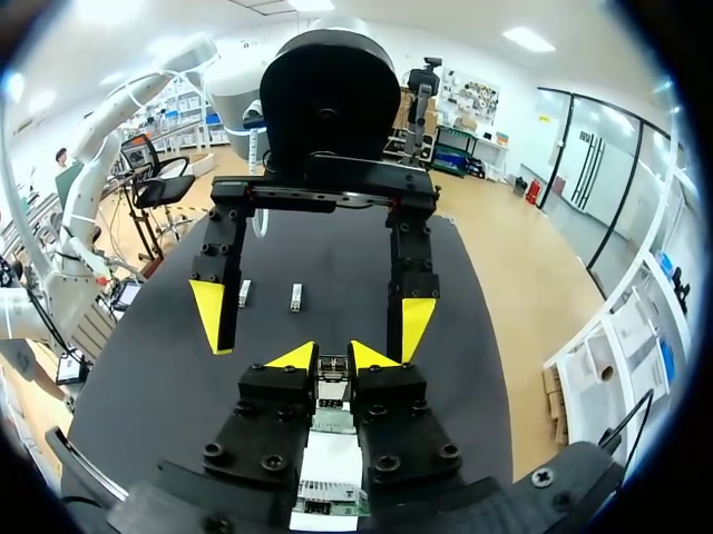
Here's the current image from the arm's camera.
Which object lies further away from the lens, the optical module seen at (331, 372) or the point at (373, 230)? The point at (373, 230)
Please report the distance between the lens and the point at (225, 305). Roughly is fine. 11 centimetres
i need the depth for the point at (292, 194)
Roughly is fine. 13 centimetres
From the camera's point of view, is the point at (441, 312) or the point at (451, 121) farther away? The point at (451, 121)
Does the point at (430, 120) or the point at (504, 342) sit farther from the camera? The point at (430, 120)
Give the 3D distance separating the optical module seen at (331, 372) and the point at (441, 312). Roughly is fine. 34 centimetres
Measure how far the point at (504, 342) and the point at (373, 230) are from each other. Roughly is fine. 127 centimetres
